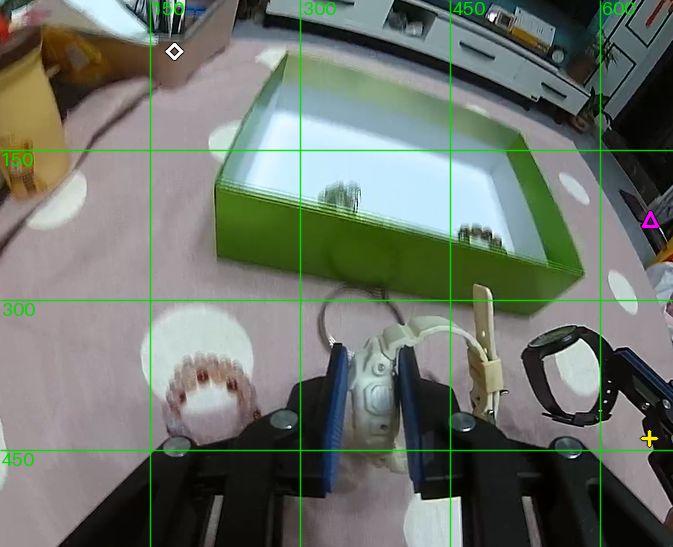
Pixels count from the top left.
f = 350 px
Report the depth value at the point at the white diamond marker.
11.6 inches
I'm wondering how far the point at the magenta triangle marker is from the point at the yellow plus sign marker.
96.0 inches
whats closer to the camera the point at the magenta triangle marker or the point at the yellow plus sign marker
the point at the yellow plus sign marker
